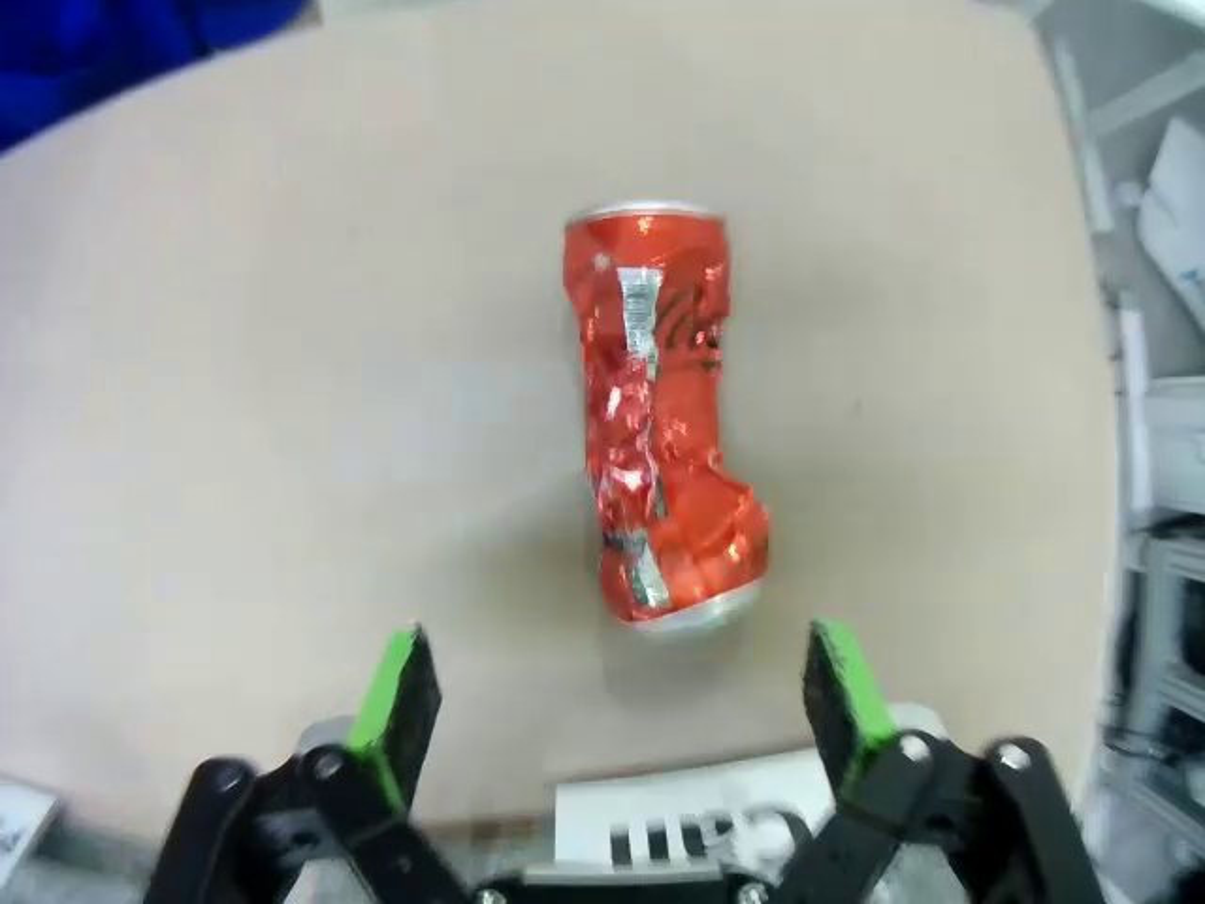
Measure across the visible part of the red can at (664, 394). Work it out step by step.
Real size ≈ 12.6 cm
Edges: (641, 202), (693, 626)
Size in pixels = √((693 - 641)² + (626 - 202)²) = 427 px
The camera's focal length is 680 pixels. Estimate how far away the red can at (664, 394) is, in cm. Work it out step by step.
Distance = focal length · real size / size in pixels = 680 · 12.6 / 427 = 20.1 cm
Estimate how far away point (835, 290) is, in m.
0.23
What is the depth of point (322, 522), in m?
0.24
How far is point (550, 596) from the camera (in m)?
0.24
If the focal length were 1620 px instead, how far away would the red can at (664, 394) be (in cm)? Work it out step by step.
Distance = focal length · real size / size in pixels = 1620 · 12.6 / 427 = 47.8 cm
